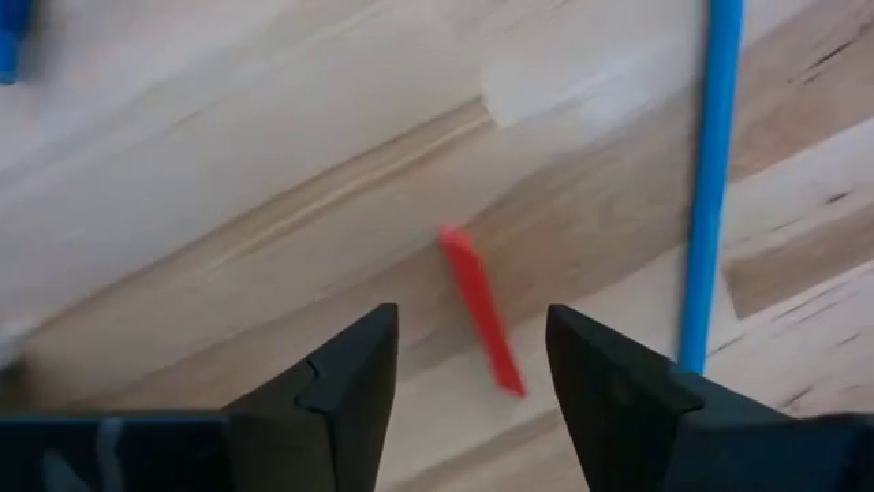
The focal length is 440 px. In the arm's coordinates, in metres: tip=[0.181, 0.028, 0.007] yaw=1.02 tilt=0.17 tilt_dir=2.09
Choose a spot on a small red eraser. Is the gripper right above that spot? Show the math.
Small red eraser: at (481, 309)
Spot straight below the gripper: (470, 304)
Gap right in the picture ≈ 0.003 m
Gap up in the picture ≈ -0.002 m
Picture right, in the arm's axes = (cos(yaw), sin(yaw)) = (cos(1.02), sin(1.02)) = (0.523, 0.852)
Picture up, in the arm's axes = (-sin(yaw), cos(yaw)) = (-0.852, 0.523)
Move = gap right · picture right + gap up · picture up = 0.003 · (0.523, 0.852) + (-0.002) · (-0.852, 0.523) = (0.003, 0.002) m
Target = tip + move = (0.181, 0.028) + (0.003, 0.002) = (0.184, 0.030) m
Length of the move = √(0.003² + 0.002²) = 0.004 m
Lined up (within 0.02 m)? 0.004 < 0.02, so yes
